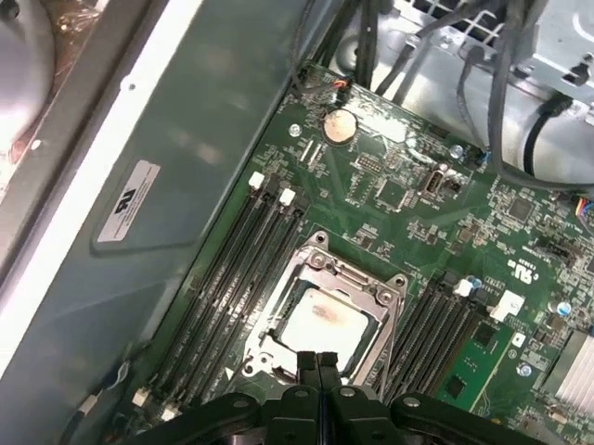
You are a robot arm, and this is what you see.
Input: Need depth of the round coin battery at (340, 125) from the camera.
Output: 22.4cm
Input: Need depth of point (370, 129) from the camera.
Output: 22.9cm
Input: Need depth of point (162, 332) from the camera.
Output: 23.3cm
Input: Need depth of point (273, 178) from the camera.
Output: 23.0cm
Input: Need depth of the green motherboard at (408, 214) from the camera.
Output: 22.8cm
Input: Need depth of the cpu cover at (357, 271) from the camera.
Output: 22.5cm
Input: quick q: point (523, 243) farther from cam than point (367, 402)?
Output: Yep
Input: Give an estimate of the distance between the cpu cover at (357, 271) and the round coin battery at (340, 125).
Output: 8.9cm
